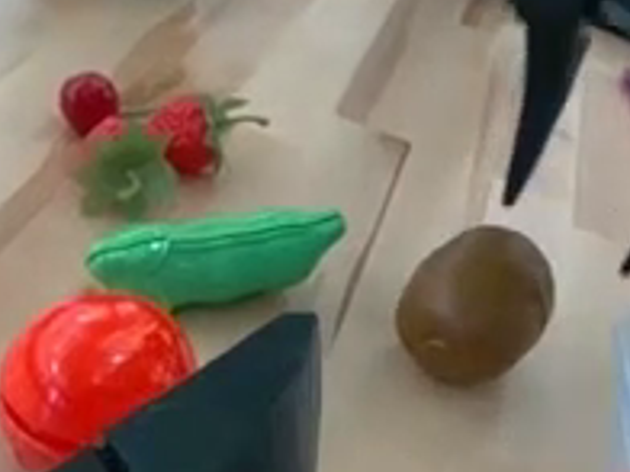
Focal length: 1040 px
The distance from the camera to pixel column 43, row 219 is 39.4 cm.
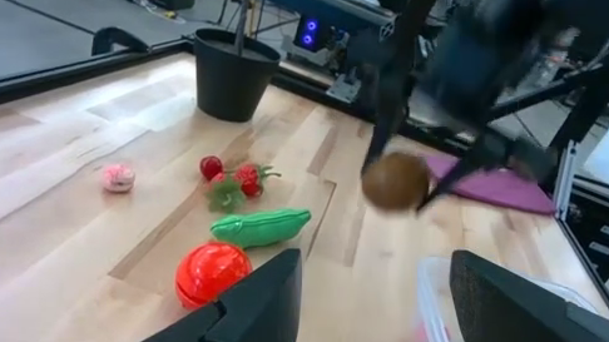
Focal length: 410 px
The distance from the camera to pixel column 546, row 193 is 72.4 cm.
